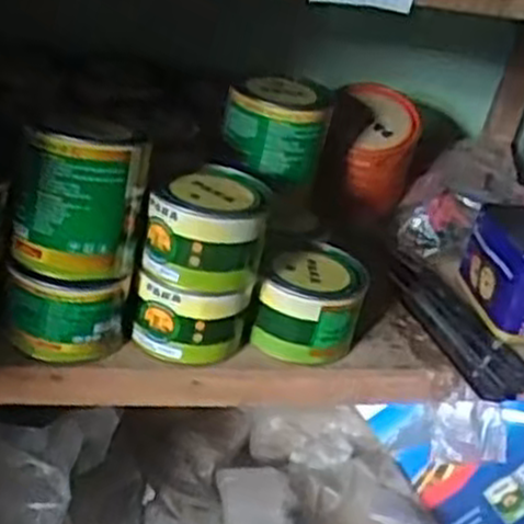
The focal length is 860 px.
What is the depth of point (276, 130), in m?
0.791
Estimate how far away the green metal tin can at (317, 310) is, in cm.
77.4
